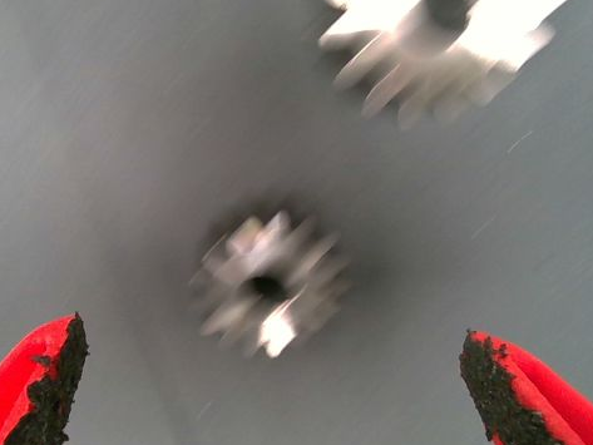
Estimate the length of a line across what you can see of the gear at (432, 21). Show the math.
Actual span: about 4.7 cm
Endpoints: (336, 21), (543, 21)
Apparent span = 543 - 336 = 207 px
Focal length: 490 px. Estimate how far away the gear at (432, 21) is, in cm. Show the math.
Depth = focal length * actual span / apparent span = 490 * 4.7 / 207 = 11.1 cm
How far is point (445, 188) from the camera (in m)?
0.158
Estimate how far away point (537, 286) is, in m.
0.174
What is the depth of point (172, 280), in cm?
17.0
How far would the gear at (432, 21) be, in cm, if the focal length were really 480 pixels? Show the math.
Depth = focal length * actual span / apparent span = 480 * 4.7 / 207 = 10.9 cm
